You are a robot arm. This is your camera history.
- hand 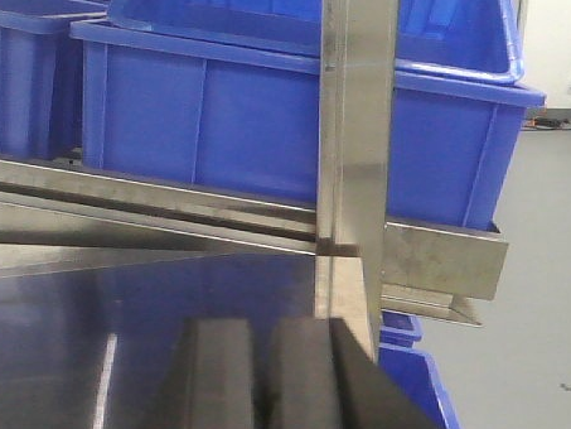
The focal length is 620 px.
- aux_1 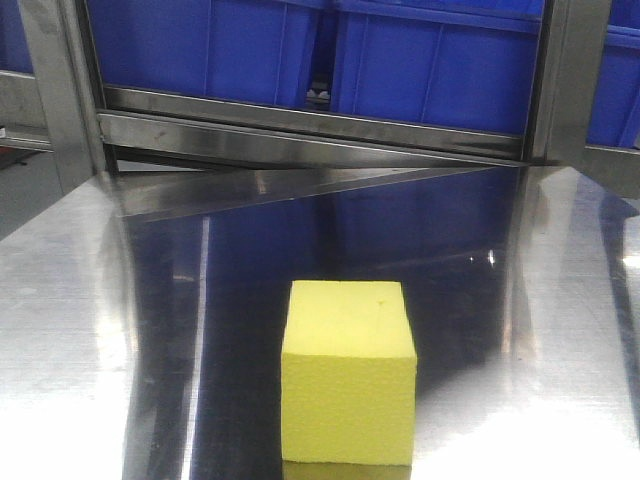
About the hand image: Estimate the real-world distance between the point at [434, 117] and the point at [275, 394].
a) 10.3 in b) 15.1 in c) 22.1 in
c
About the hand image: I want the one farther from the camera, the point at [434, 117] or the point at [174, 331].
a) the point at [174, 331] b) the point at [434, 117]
b
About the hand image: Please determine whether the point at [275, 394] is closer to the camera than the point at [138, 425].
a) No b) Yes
b
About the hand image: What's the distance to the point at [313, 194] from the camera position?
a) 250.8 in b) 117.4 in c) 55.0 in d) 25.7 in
d
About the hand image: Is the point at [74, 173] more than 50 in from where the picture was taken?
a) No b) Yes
a
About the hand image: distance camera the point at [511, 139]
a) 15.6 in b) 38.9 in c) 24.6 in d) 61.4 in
c
